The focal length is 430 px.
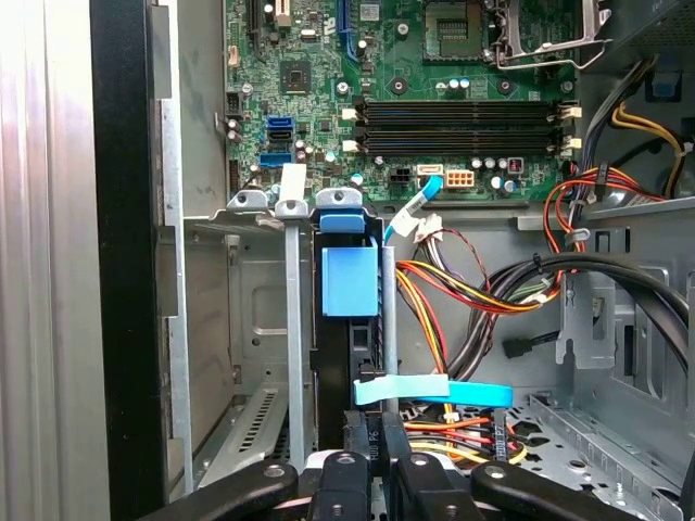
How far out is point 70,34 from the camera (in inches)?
12.32

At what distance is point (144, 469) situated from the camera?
0.481ft

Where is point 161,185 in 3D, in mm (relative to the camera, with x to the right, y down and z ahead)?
(-65, -28, 148)

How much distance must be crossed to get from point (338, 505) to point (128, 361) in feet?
0.304

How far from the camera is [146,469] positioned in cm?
14.7

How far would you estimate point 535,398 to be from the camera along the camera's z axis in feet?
1.015

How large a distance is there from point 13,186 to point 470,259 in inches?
13.54

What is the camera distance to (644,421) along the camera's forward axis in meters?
0.239

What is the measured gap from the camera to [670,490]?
0.661ft

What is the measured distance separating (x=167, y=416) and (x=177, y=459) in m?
0.017

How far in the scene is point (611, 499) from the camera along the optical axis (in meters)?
0.195

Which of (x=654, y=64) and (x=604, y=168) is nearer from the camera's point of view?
(x=604, y=168)

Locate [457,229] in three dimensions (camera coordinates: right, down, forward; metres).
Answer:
(0.081, -0.027, 0.315)

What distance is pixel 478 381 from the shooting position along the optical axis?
1.055 feet

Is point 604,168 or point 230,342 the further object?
point 230,342

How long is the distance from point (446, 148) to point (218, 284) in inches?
7.12

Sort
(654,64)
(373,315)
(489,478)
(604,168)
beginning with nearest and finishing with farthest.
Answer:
(489,478), (373,315), (604,168), (654,64)

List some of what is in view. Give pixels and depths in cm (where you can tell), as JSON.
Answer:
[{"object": "flat blue cable", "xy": [434, 391]}, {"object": "disk", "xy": [348, 277], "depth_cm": 16.1}]
